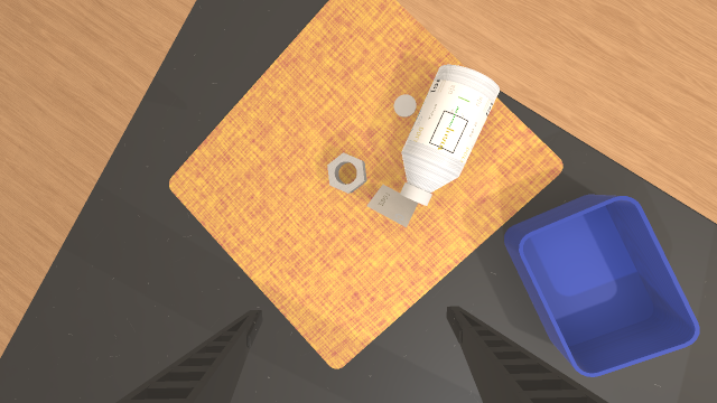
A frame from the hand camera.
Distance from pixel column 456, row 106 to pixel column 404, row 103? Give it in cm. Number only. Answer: 7.9
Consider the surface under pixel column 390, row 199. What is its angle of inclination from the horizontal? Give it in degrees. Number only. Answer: 64
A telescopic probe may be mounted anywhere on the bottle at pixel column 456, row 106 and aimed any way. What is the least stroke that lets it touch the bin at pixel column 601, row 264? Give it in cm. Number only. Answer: 7.8
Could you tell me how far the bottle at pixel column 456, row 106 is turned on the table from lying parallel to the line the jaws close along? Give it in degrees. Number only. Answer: 65
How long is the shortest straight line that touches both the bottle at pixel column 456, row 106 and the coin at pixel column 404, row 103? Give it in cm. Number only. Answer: 1.7
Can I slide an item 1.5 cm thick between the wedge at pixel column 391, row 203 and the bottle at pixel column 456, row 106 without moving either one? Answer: nope
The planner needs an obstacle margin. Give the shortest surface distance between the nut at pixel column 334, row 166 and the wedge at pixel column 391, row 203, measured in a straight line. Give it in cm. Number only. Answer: 1.7
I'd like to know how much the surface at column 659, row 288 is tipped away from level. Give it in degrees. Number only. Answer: 90
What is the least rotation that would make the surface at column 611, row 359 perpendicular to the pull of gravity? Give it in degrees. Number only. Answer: 90
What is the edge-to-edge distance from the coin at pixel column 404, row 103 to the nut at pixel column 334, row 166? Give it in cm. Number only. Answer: 6.3
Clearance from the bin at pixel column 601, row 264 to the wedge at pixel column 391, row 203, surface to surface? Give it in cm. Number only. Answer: 9.8
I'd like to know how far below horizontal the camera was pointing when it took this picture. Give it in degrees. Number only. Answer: 80
